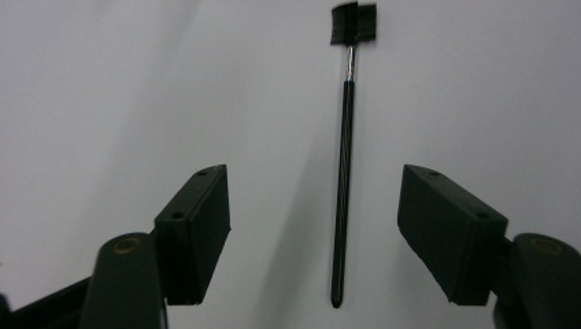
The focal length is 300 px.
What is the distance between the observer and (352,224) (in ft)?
0.506

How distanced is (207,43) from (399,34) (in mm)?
116

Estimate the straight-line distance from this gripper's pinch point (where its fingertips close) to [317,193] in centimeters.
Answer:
4.7

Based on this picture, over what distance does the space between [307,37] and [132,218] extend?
149mm

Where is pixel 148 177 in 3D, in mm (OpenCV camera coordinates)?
(-84, 8, 175)

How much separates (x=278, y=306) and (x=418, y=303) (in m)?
0.069

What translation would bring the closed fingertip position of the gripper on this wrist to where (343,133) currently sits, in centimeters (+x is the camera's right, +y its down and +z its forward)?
(1.9, -2.4, 4.9)

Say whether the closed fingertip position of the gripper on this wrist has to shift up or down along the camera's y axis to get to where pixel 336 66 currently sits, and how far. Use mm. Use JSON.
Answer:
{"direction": "up", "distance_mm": 64}

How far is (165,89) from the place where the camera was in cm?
18.5

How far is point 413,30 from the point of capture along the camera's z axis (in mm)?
170

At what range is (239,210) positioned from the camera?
0.164m

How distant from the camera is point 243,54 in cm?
18.2

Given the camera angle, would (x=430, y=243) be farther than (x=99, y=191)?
No

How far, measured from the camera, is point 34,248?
179mm

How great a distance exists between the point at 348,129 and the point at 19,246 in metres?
0.210

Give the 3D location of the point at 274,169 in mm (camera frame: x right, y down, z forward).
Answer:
(-9, 3, 165)

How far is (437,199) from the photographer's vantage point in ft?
0.268

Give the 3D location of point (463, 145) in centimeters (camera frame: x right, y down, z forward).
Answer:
(9.0, -1.0, 15.4)

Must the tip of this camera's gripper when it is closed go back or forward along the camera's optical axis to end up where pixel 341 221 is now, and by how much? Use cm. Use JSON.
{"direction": "forward", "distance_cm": 4.0}

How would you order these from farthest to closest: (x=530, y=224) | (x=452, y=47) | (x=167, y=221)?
(x=452, y=47)
(x=530, y=224)
(x=167, y=221)

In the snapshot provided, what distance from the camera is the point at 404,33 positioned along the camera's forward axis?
0.170 meters

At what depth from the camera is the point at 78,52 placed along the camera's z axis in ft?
0.656

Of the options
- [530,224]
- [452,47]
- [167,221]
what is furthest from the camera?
[452,47]

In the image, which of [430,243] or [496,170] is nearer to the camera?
[430,243]

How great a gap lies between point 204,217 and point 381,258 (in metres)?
0.104

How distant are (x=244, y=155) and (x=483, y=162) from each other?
0.414ft
